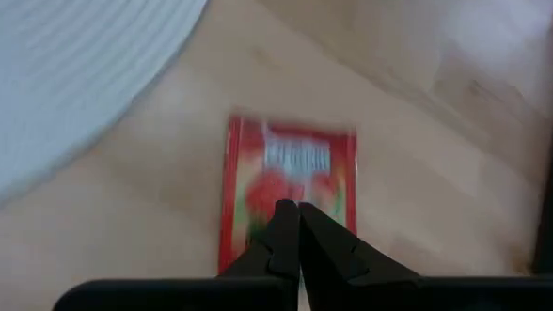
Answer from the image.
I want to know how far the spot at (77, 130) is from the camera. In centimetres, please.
It's roughly 10.8 centimetres from the lens.
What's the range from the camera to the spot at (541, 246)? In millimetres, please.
The depth is 168 millimetres.
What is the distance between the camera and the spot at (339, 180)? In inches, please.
Roughly 5.4 inches from the viewpoint.
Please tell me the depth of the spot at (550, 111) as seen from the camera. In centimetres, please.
Around 20.4 centimetres.
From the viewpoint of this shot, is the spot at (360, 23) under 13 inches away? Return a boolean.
true
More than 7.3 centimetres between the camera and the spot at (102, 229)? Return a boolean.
true
